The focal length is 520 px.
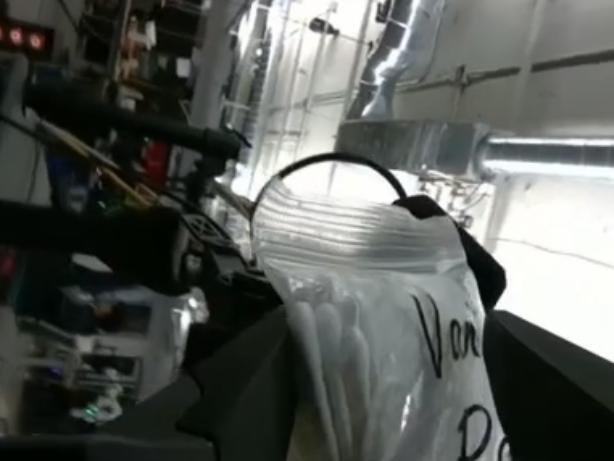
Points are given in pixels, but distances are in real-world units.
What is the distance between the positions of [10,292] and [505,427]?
115.7cm

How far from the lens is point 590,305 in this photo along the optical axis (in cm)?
203.7

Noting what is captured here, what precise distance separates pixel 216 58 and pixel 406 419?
4957 millimetres

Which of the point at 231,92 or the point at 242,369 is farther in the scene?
the point at 231,92

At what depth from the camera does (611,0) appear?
2150 mm

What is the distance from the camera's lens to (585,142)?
1.953 meters

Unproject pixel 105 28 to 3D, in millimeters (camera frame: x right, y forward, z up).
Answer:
(-1678, 4514, 1695)

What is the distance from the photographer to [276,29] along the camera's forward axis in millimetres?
4790

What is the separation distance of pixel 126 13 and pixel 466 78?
302.2 centimetres

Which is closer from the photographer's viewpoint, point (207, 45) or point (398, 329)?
point (398, 329)

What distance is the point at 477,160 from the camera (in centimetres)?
246.7

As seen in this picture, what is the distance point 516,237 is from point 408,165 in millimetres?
674

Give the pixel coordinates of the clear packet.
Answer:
(381,365)

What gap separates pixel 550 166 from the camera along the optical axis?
2.101m

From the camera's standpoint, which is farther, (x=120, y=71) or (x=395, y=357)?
(x=120, y=71)

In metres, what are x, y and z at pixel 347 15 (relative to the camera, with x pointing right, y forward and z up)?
(0.329, 4.183, 1.722)

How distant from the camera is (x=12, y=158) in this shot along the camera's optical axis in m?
0.968

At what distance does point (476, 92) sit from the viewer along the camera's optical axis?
2905 millimetres
